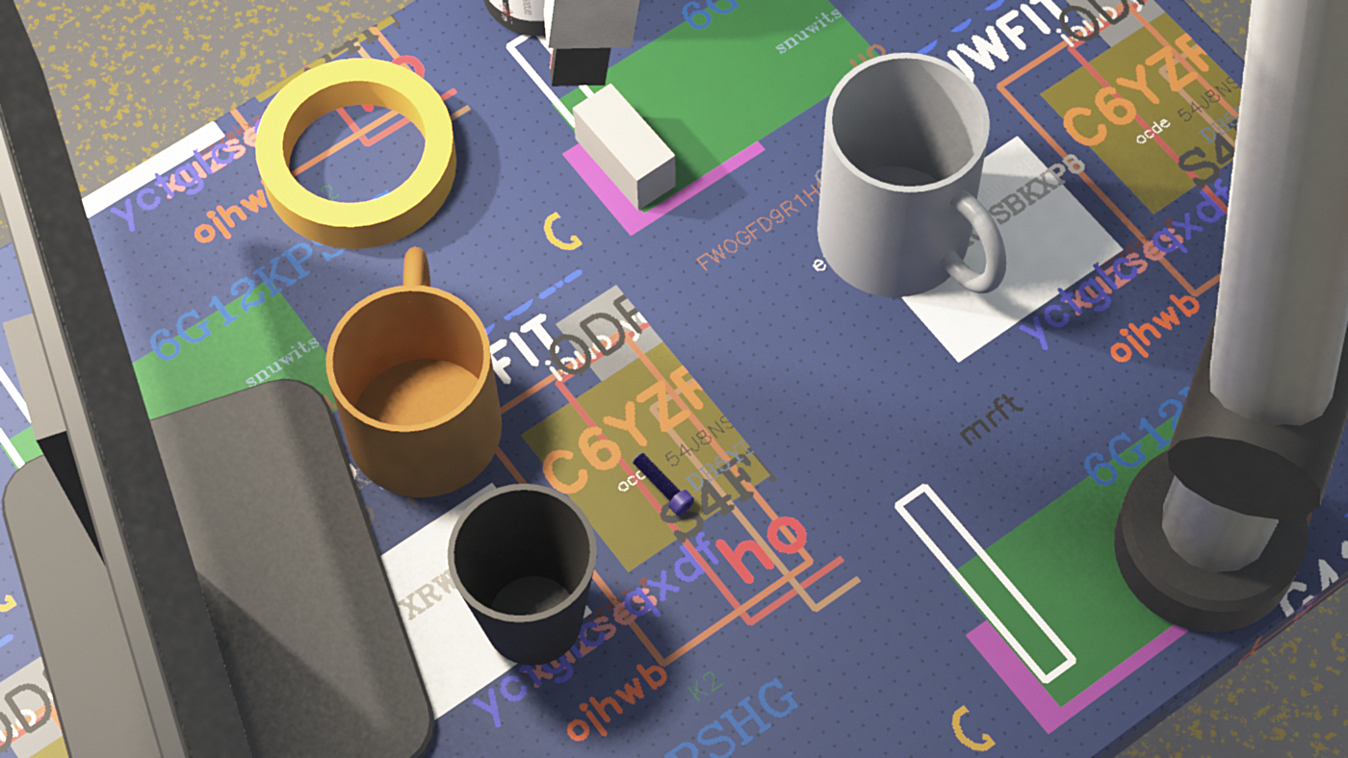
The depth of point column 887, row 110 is 1.33 m.
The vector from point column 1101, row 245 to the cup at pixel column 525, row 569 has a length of 0.35 m.
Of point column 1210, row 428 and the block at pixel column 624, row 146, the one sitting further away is the block at pixel column 624, row 146.
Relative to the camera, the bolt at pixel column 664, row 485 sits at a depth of 1.29 m.
